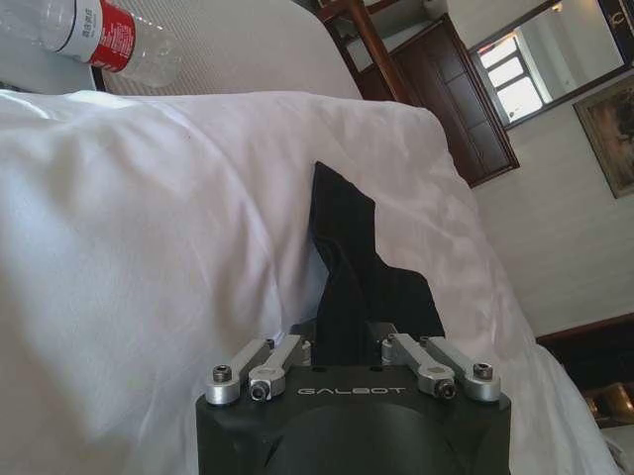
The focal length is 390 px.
1. Can you measure point 593,439 to point 618,83?
1) 2.5 feet
2) 4.7 feet
3) 8.7 feet
3
2. Does point 618,83 appear deeper in the image than point 593,439?
1) No
2) Yes
2
3. What's the camera's distance to point 329,46?
1) 4.3 feet
2) 3.0 feet
1
4. dist point 31,192 to point 600,207?
1) 12.2 feet
2) 20.5 feet
1
5. Hey, which is nearer the camera, point 520,149 or point 31,192?
1) point 31,192
2) point 520,149
1
